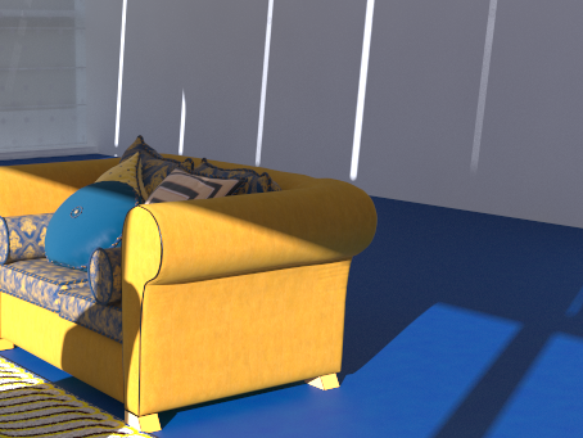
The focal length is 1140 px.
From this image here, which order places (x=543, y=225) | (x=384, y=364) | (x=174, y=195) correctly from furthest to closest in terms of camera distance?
1. (x=543, y=225)
2. (x=384, y=364)
3. (x=174, y=195)

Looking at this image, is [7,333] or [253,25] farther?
[253,25]

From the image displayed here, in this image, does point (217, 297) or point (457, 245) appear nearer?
point (217, 297)

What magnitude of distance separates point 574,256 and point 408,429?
363cm

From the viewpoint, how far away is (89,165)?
217 inches

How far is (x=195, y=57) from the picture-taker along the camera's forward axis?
41.3ft

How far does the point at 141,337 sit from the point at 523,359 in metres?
1.87

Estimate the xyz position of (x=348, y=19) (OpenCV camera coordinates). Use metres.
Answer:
(0.53, -1.85, 10.49)

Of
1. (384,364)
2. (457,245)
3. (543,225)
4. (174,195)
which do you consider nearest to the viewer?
(174,195)

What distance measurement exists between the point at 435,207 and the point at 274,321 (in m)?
5.46

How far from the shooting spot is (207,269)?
4.09 m

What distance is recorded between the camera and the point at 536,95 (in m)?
8.85

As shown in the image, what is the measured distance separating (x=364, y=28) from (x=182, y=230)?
21.9 feet

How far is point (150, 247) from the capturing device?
13.0 ft

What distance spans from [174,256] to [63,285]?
0.93 meters

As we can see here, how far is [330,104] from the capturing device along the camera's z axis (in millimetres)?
10822

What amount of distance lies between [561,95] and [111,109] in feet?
23.2

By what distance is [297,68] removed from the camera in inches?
440

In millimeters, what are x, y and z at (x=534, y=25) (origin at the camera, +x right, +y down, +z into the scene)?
(1889, -1504, 8776)

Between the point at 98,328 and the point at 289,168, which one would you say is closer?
the point at 98,328

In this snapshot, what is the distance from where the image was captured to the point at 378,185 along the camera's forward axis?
10.4 metres

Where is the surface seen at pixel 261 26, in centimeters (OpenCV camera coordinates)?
(-31, -198, 1157)

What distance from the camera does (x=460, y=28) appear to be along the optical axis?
30.8ft
